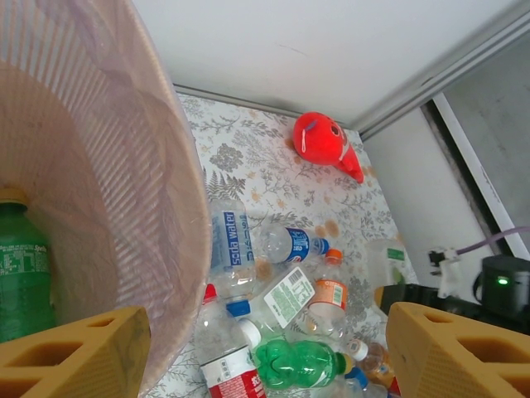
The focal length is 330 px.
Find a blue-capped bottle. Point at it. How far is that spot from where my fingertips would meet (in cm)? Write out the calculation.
Where the fingertips would meet: at (268, 320), depth ≈ 9.3 cm
Blue-capped bottle: at (233, 274), depth ≈ 44.2 cm
Ahead = object depth - fingertip depth = 44.2 - 9.3 = 34.9 cm
Right of the fingertips ≈ -4.0 cm
Down from the fingertips ≈ 6.7 cm
Straight-line distance = √(ahead² + right² + down²) = √(34.9² + (-4.0)² + 6.7²) = 35.8 cm
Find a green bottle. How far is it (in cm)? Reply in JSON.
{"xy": [26, 311], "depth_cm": 28.6}
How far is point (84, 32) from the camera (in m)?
0.183
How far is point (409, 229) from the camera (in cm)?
94.4
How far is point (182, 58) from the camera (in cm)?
57.6
